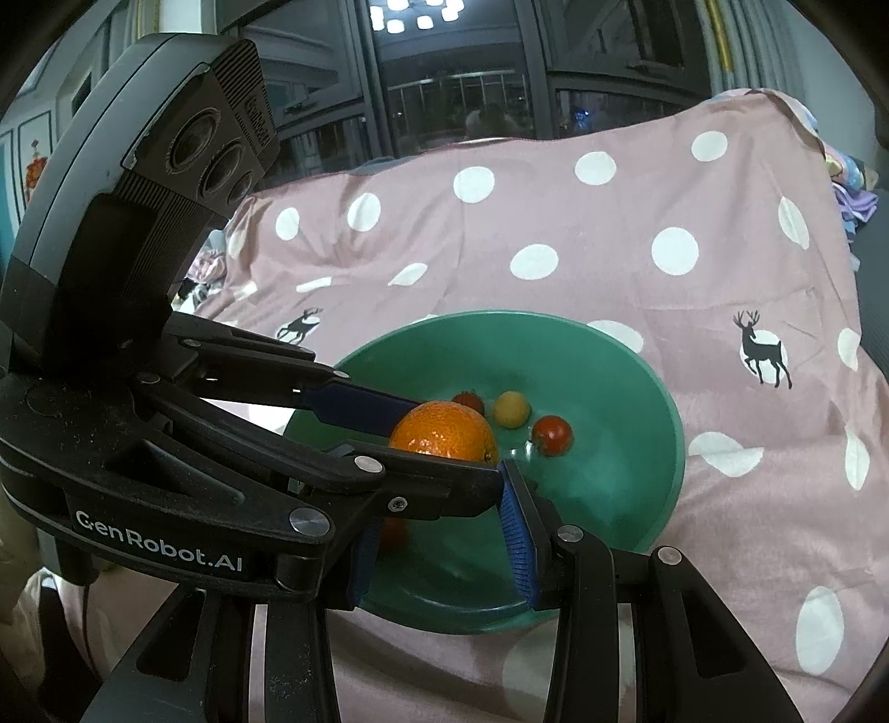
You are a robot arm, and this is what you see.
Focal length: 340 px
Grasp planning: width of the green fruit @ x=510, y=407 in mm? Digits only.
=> 27
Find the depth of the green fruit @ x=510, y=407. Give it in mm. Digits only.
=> 245
